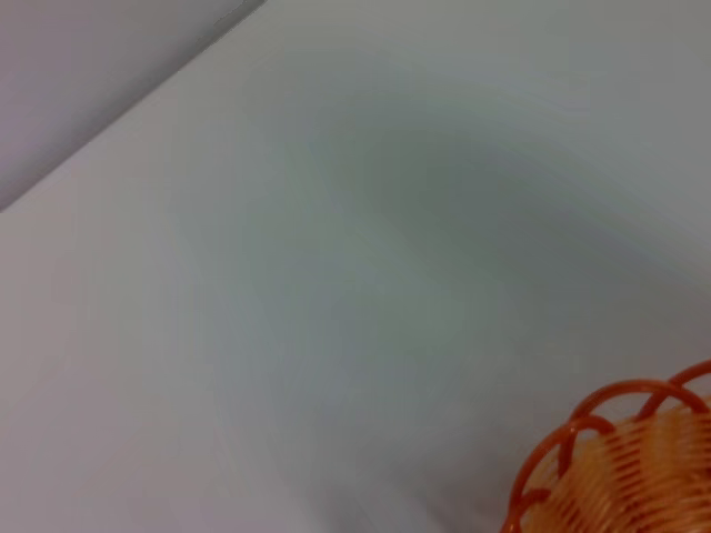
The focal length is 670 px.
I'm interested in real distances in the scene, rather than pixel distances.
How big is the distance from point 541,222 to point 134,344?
0.163 m

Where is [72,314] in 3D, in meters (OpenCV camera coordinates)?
(-0.108, 0.018, 0.268)

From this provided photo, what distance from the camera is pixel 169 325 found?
0.854 ft

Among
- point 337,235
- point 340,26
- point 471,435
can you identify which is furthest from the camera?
point 340,26

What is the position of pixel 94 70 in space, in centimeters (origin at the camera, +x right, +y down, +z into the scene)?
(-11.2, -8.8, 30.2)

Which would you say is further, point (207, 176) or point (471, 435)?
point (207, 176)

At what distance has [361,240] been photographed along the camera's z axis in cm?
26.8

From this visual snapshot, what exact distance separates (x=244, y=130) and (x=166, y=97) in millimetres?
45

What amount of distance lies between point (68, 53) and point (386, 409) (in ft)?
0.656

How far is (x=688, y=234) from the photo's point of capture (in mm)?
255

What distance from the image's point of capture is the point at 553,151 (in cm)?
27.9

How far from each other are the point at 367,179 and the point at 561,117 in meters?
0.086

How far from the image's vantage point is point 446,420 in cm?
23.0

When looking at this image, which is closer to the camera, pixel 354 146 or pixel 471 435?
pixel 471 435

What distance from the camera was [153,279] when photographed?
0.271m

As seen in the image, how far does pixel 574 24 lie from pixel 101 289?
0.238 meters

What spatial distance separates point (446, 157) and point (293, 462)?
0.454 ft

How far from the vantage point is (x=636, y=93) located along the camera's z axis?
0.949ft

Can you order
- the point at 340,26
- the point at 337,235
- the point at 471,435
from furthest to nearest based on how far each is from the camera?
the point at 340,26, the point at 337,235, the point at 471,435

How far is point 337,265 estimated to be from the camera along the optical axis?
0.264 meters

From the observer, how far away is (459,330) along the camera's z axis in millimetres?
246

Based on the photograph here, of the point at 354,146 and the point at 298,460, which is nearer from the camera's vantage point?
the point at 298,460

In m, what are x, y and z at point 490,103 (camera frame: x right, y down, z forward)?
(0.062, -0.072, 0.295)
